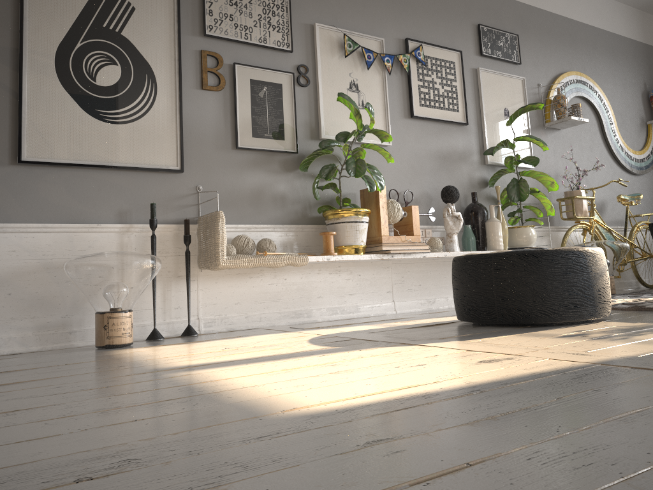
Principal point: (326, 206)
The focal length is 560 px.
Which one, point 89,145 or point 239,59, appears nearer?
point 89,145

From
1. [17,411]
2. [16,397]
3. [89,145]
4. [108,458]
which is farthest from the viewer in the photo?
[89,145]

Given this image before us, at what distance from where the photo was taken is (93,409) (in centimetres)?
126

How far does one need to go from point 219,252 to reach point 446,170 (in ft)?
6.85

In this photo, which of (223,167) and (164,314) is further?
(223,167)

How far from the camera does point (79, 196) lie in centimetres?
285

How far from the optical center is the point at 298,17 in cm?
372

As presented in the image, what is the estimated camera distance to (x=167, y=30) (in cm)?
319

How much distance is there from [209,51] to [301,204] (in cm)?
107

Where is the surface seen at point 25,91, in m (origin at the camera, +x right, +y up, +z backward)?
(-1.47, 0.56, -2.76)

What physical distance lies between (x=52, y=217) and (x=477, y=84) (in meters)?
3.33

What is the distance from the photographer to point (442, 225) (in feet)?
13.7

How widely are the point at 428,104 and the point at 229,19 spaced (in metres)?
1.63

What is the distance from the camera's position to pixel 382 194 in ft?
11.7

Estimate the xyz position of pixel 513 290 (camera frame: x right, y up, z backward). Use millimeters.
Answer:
(824, -372, -2493)

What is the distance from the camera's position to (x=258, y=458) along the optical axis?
851mm

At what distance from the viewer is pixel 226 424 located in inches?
42.0

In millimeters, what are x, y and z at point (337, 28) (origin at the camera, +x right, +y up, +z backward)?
(76, 1215, -3851)

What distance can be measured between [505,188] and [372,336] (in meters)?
2.50

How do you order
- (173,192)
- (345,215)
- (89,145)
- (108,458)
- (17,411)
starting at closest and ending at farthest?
(108,458), (17,411), (89,145), (173,192), (345,215)

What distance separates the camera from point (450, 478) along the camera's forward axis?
727 millimetres

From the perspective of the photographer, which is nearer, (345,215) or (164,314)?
(164,314)

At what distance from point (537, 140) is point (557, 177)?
863 mm
